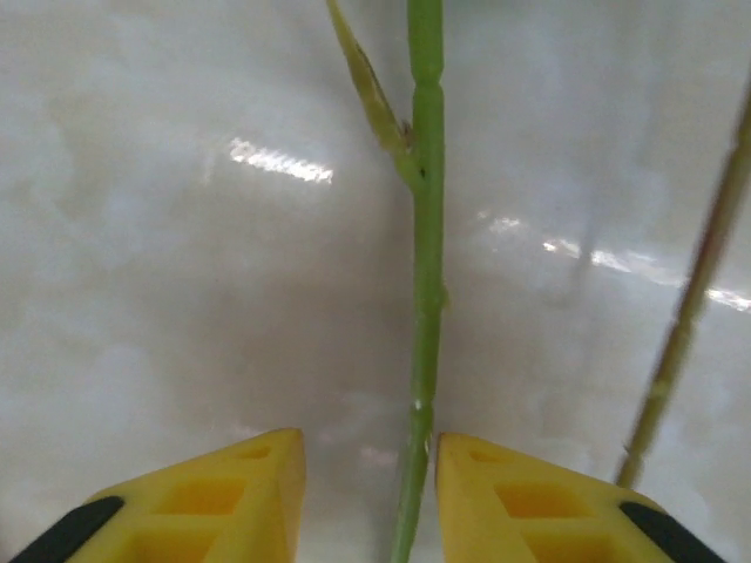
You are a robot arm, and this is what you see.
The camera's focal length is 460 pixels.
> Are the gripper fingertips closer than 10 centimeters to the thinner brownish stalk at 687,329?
yes
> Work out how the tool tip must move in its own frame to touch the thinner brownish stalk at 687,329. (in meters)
Go 0.060 meters to the right, 0.026 meters up and 0.006 meters forward.
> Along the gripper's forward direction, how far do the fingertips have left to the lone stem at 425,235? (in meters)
Estimated 0.010 meters.
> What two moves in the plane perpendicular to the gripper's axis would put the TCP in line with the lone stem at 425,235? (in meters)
To center the lone stem at 425,235 on the tool axis, the gripper moves 0.010 meters to the right and 0.043 meters up.
